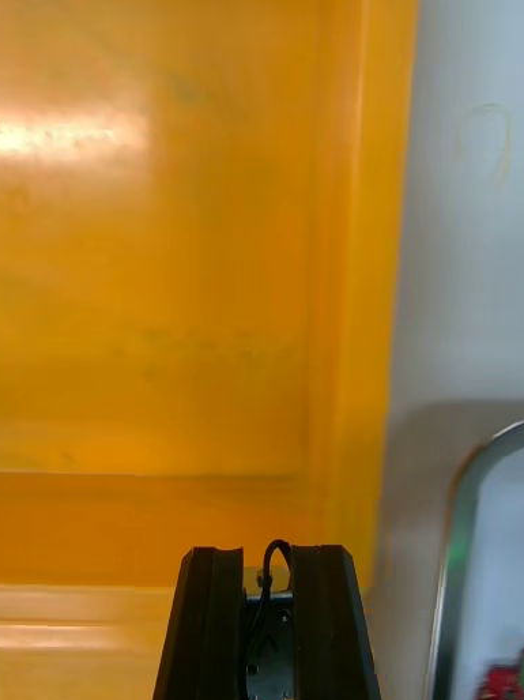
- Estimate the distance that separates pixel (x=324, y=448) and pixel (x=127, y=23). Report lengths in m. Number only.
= 0.175
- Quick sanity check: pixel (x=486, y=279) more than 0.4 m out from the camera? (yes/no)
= no
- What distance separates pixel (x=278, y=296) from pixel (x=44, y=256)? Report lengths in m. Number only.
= 0.099
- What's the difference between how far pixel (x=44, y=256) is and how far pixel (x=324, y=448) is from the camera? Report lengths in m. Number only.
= 0.030
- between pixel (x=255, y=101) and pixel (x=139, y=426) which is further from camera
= pixel (x=139, y=426)
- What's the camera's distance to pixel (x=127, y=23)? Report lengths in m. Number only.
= 0.195
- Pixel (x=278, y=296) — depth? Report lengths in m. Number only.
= 0.227
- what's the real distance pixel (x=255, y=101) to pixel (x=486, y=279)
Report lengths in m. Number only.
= 0.122
